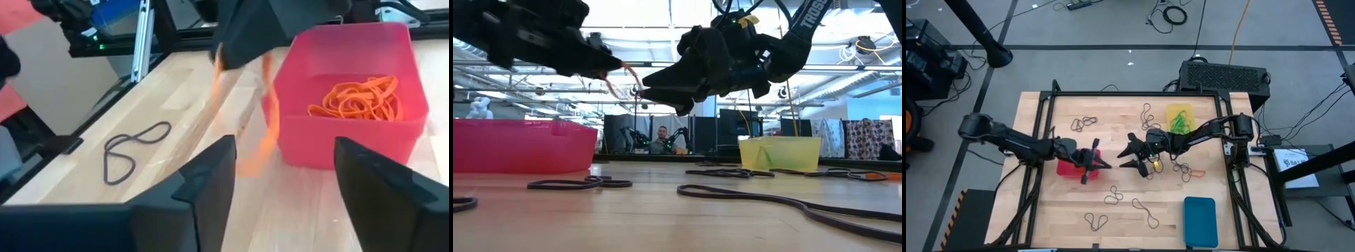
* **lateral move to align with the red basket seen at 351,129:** Right by 5.7 centimeters
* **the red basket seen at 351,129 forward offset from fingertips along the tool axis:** 9.0 centimeters
